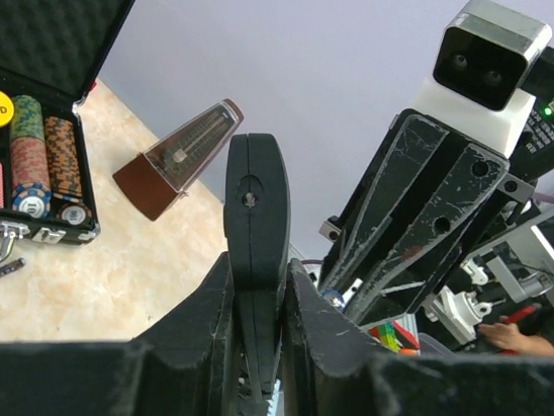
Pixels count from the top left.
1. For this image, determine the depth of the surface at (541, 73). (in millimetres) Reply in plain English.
From where the picture was taken, the surface at (541, 73) is about 210mm away.
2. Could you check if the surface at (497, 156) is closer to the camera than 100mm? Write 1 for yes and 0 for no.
0
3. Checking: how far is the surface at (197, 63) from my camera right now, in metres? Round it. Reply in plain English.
The range from the camera to the surface at (197, 63) is 0.79m.
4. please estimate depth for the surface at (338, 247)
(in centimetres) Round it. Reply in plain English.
From where the picture was taken, the surface at (338, 247) is about 26cm away.
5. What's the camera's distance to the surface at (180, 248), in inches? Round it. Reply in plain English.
The surface at (180, 248) is at a depth of 27in.
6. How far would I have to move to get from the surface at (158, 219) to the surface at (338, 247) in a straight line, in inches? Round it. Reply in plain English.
A straight line from the surface at (158, 219) to the surface at (338, 247) would be 18in long.
